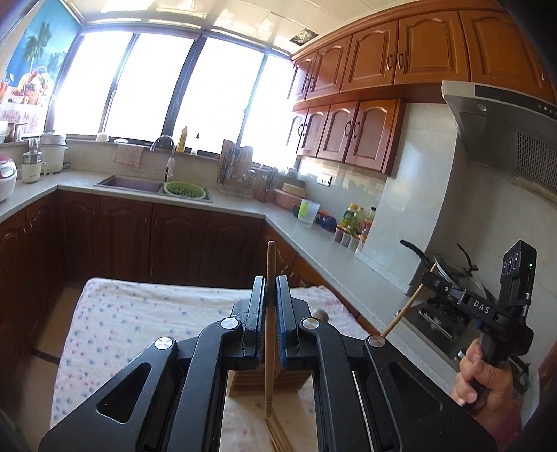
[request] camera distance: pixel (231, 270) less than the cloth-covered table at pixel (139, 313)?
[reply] No
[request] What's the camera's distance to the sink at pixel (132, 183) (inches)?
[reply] 53.9
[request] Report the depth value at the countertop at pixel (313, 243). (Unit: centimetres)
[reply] 111.7
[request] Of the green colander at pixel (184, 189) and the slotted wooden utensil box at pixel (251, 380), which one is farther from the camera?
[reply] green colander
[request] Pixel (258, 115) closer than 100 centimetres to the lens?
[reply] No
